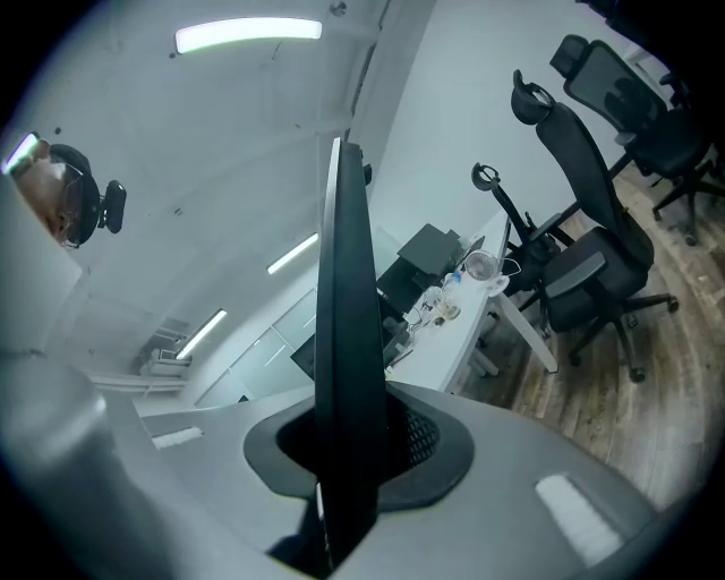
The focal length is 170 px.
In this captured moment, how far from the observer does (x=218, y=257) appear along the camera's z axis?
7.773 ft

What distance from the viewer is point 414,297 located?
4.819ft

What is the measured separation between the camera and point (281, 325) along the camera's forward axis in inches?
128.20

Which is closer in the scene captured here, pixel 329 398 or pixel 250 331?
pixel 329 398

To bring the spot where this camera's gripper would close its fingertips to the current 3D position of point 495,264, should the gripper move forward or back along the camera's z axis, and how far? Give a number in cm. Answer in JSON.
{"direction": "forward", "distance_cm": 47.1}

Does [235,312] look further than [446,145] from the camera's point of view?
Yes

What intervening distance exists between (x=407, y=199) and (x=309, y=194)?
1.95 m

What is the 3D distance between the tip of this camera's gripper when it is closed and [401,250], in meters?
1.27

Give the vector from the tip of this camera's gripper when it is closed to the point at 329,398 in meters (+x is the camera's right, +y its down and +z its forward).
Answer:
(-0.009, -0.003, -0.035)

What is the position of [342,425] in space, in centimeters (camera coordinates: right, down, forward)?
(-1.0, 6.3, 6.9)

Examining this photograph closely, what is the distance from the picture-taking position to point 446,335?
69.2cm

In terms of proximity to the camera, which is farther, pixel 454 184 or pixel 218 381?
pixel 218 381

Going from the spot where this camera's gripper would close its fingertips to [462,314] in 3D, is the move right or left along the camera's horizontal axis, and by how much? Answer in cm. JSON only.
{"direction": "right", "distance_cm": 45.4}

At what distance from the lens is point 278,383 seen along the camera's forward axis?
109.69 inches

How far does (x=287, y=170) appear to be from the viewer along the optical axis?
7.772 feet

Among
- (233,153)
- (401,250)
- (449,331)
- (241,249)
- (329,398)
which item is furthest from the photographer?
(241,249)

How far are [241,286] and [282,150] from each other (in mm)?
2678

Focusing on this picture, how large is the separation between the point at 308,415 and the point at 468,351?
634mm

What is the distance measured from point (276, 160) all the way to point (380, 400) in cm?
320.1

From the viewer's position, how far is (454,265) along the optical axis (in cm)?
134.5

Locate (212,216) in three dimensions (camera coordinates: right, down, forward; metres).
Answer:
(-2.196, -1.094, 1.881)

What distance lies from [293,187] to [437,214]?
2.58 m

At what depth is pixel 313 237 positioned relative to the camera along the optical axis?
3275mm

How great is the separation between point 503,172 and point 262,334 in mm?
4709

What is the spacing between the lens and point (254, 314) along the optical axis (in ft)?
10.63

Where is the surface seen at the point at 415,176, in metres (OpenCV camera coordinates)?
(0.821, -1.844, 2.349)

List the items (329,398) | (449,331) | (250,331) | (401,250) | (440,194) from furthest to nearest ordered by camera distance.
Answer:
(250,331) > (440,194) > (401,250) > (449,331) > (329,398)
